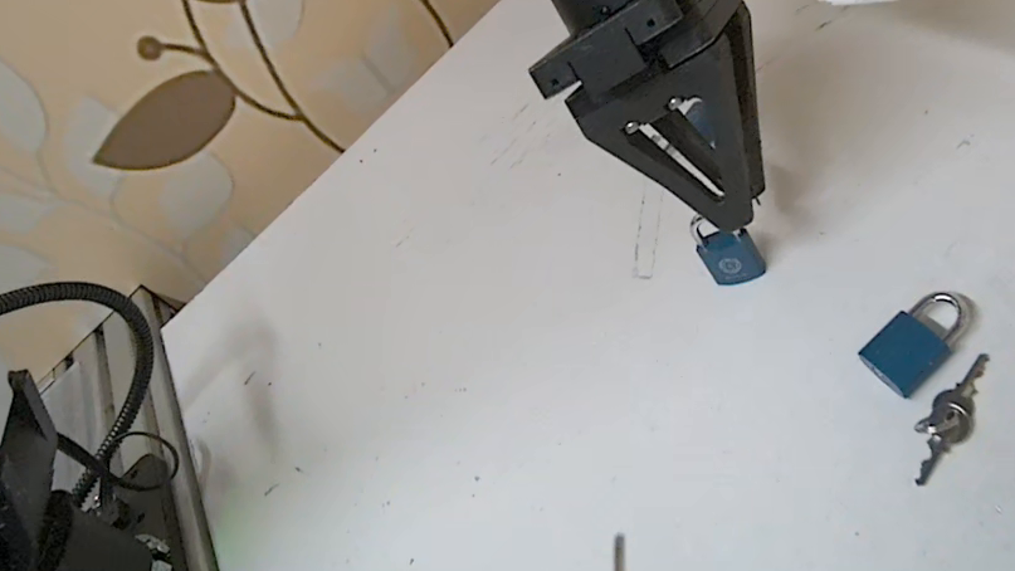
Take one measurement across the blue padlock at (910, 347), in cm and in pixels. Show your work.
Actual size ~ 4.6 cm
Edges: (881, 377), (961, 297)
Size in pixels = sqrt((961 - 881)**2 + (377 - 297)**2) = 113 px
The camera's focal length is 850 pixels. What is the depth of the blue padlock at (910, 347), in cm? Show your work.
Distance = focal length * actual size / size in pixels = 850 * 4.6 / 113 = 34.6 cm
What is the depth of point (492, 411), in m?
0.42
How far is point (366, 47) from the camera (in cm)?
73.4
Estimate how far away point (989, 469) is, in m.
0.29
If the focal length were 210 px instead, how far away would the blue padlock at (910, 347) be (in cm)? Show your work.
Distance = focal length * actual size / size in pixels = 210 * 4.6 / 113 = 8.5 cm
